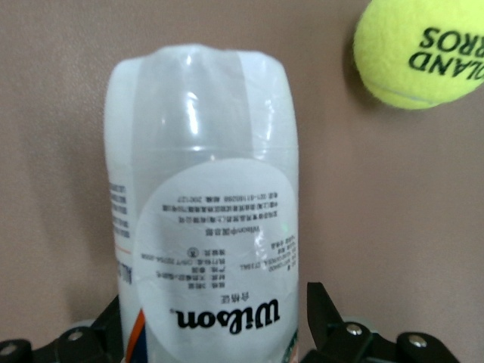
1. Right or left: which way to slide the gripper toward the tennis ball?
right
2. move needed by the fingertips to reach the can, gripper frame
left by 2 mm / up by 56 mm / back by 66 mm
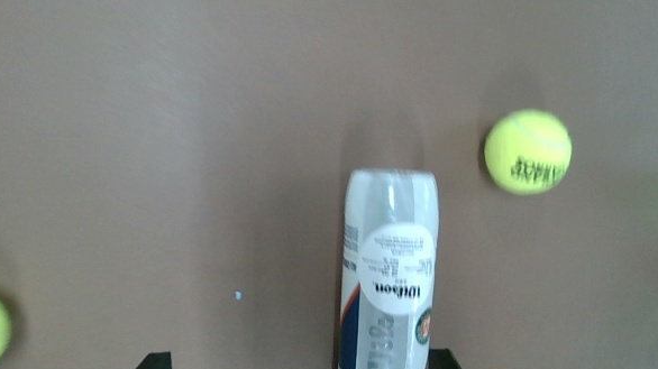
3. Right or left: which way to slide the gripper toward the can seen at (390, 332)?
right
